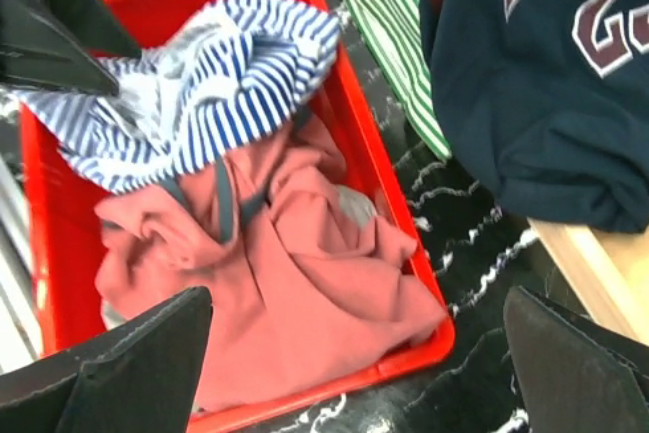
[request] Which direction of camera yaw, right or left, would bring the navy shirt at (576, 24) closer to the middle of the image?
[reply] right
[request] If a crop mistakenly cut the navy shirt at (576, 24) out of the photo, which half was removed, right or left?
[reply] right
